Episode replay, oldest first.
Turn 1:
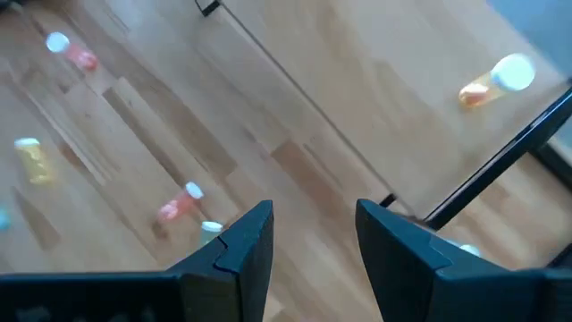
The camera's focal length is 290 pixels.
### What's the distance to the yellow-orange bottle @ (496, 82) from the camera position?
Approx. 22.2 centimeters

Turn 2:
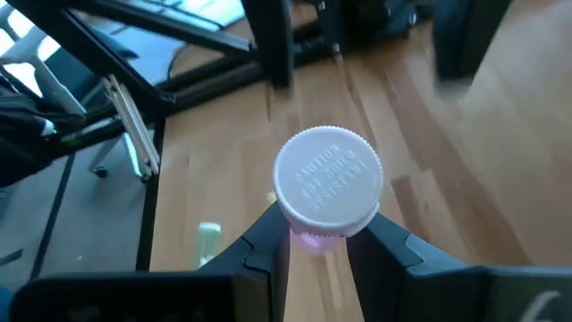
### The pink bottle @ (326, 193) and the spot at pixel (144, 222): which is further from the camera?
The spot at pixel (144, 222)

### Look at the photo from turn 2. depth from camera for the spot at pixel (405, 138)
Approx. 33.6 centimeters

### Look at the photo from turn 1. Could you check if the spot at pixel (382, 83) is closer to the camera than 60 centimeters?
Yes

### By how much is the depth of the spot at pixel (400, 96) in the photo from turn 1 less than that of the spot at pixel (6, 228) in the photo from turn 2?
155.0 centimeters

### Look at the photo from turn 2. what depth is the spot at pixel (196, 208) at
Approx. 38.6 centimeters

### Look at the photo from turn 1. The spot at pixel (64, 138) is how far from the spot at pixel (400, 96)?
Approx. 48.5 centimeters

